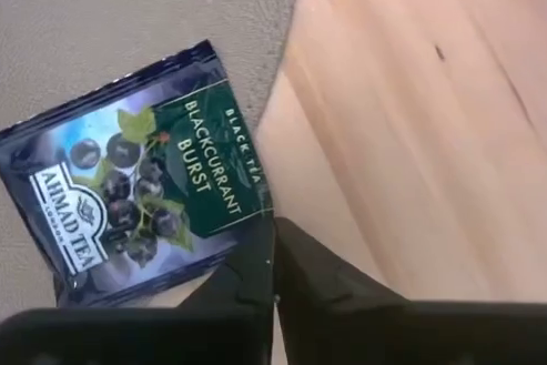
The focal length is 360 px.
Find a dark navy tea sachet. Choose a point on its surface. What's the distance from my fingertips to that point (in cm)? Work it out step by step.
Where the fingertips would meet: pixel (275, 233), depth ~ 10.9 cm
Dark navy tea sachet: pixel (130, 171), depth ~ 10.1 cm
Ahead = object depth - fingertip depth = 10.1 - 10.9 = -0.8 cm
Right of the fingertips ~ -4.1 cm
Down from the fingertips ~ -1.9 cm
Straight-line distance = sqrt(ahead**2 + right**2 + down**2) = sqrt((-0.8)**2 + (-4.1)**2 + (-1.9)**2) = 4.6 cm
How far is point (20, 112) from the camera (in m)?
0.111
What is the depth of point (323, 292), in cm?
6.4
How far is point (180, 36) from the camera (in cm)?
9.9
